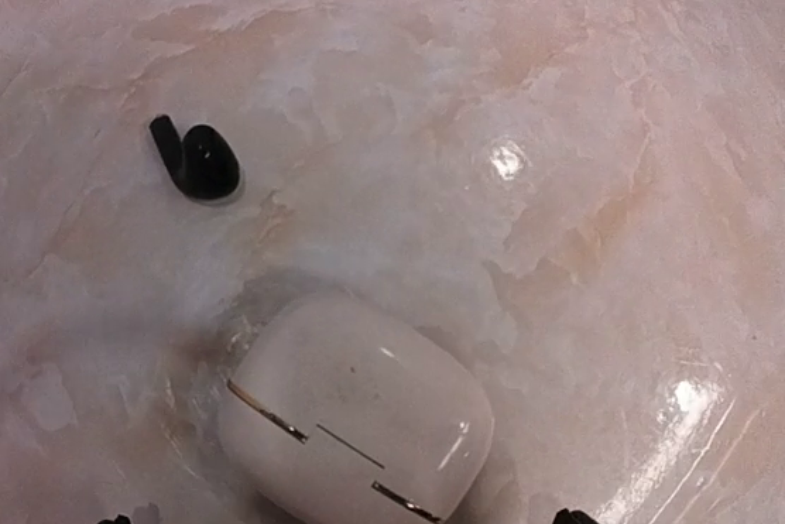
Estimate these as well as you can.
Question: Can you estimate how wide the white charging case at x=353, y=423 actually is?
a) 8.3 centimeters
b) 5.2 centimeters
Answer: b) 5.2 centimeters

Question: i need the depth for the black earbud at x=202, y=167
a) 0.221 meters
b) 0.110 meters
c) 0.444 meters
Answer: b) 0.110 meters

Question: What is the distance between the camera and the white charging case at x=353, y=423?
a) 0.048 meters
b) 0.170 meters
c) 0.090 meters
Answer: c) 0.090 meters

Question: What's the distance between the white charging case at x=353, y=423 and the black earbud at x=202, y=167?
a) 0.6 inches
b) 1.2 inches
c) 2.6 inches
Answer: c) 2.6 inches

